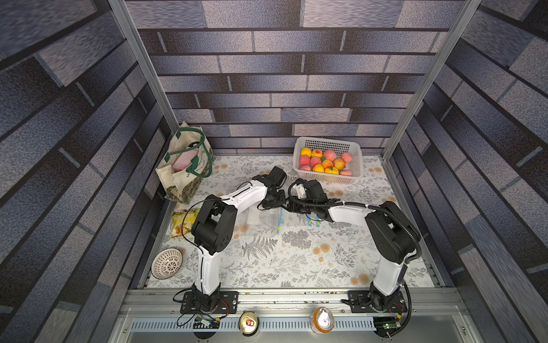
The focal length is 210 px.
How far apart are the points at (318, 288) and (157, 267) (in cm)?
62.8
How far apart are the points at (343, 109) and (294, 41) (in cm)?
40.5
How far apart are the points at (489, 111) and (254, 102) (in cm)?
87.9
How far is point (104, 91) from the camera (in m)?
0.661
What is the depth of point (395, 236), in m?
0.511
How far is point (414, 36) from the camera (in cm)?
80.5
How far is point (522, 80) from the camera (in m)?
0.563
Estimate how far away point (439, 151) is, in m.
0.860
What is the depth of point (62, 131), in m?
0.527
